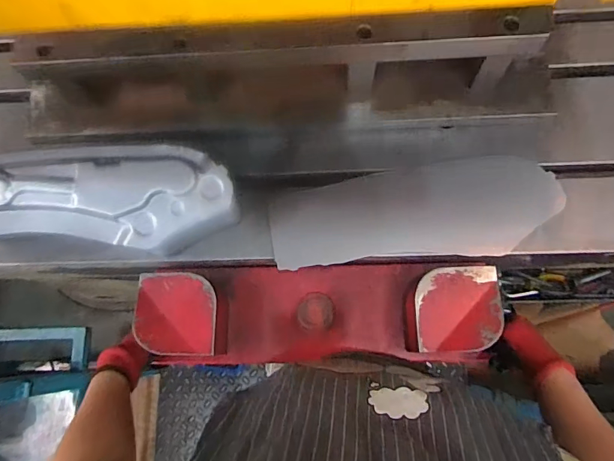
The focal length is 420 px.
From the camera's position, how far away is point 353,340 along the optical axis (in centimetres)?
66.8

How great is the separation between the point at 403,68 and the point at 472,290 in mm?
348

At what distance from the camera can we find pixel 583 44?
71.9 centimetres

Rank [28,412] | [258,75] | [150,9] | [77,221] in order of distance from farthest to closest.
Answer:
[28,412]
[258,75]
[77,221]
[150,9]

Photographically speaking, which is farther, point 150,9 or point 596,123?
point 596,123

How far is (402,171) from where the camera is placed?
69.9cm

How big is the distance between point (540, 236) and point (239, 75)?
526 mm

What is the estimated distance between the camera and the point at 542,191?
656mm

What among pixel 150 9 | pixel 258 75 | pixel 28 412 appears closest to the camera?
pixel 150 9

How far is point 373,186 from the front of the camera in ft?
2.309

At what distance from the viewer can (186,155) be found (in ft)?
1.850

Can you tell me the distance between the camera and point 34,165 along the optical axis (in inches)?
21.61

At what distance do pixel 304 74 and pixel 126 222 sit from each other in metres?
0.341

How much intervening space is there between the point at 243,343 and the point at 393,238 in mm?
298

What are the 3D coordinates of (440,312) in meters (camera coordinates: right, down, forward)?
(0.187, 0.115, 0.594)

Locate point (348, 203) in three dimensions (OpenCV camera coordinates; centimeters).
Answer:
(6.8, -4.4, 70.3)

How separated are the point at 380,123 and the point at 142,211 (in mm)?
390

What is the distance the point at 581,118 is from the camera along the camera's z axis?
68.0 cm

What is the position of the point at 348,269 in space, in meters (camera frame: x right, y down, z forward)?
(0.068, 0.063, 0.687)

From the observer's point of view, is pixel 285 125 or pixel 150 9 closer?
pixel 150 9

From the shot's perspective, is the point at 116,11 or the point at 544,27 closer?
the point at 116,11

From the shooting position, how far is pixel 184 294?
2.115 ft

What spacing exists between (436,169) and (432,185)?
0.027 meters
